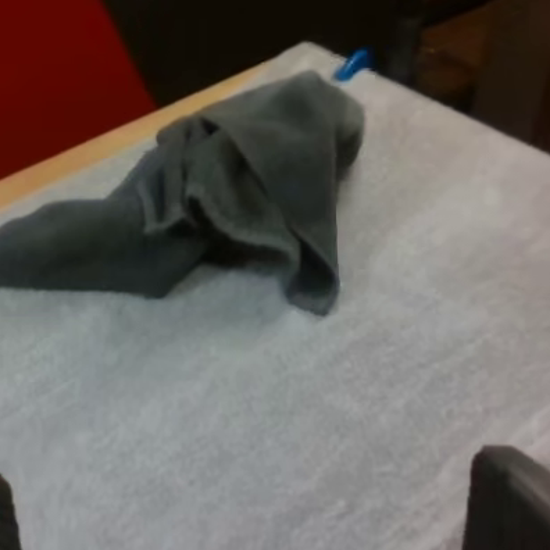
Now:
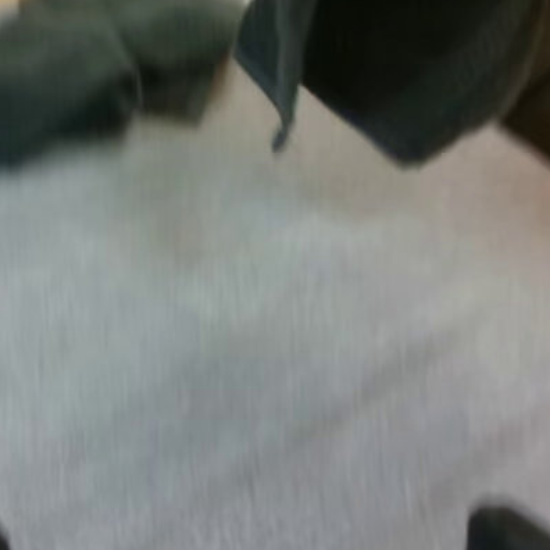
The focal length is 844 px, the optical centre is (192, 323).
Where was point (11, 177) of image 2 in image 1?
[162, 305]
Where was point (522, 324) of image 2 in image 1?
out of view
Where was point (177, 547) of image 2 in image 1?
out of view
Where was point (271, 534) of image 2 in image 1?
out of view
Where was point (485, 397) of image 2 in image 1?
out of view
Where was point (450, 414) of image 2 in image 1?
out of view
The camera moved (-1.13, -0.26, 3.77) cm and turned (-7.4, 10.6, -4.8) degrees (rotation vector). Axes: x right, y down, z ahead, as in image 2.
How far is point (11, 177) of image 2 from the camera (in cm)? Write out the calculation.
Match in image 1: (162, 305)
Lens distortion: small
Without the rotation = (162, 305) rotated by (7.4, -10.6, 4.8) degrees = (8, 184)
Disparity in y = 184 - 177 = 7 px, too small to triangulate
Estimated depth ≈ 50.9 cm
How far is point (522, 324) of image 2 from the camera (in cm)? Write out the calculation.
Match in image 1: out of view, so can't triangulate
Estimated depth ≈ 50.7 cm
